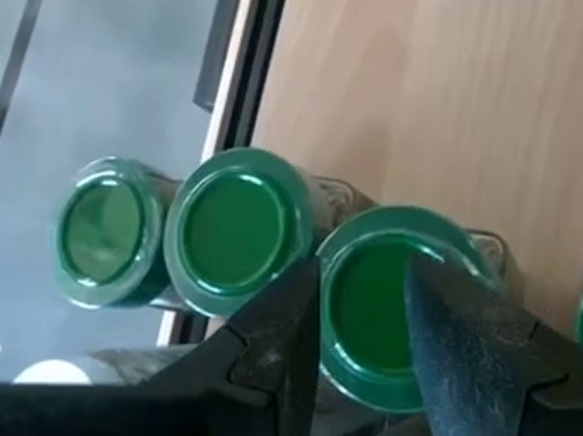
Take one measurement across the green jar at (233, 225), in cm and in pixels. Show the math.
Real size: about 4.3 cm
Opposite edges: (171, 272), (304, 174)
Size in pixels = sqrt((304 - 171)^2 + (272 - 174)^2) = 165 px
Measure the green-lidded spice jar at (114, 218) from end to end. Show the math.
Real size: about 4.2 cm
Opposite edges: (107, 305), (120, 160)
Size in pixels = sqrt((120 - 107)^2 + (305 - 160)^2) = 146 px
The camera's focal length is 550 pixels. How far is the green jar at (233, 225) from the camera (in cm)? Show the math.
Depth = focal length * real size / size in pixels = 550 * 4.3 / 165 = 14.3 cm
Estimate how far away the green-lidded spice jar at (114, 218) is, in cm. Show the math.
Depth = focal length * real size / size in pixels = 550 * 4.2 / 146 = 15.8 cm
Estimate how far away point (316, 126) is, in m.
0.261
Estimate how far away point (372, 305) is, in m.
0.120
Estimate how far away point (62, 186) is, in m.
1.516
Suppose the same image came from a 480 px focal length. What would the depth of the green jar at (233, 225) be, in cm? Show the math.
Depth = focal length * real size / size in pixels = 480 * 4.3 / 165 = 12.5 cm
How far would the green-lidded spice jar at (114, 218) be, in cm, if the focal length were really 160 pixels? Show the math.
Depth = focal length * real size / size in pixels = 160 * 4.2 / 146 = 4.6 cm
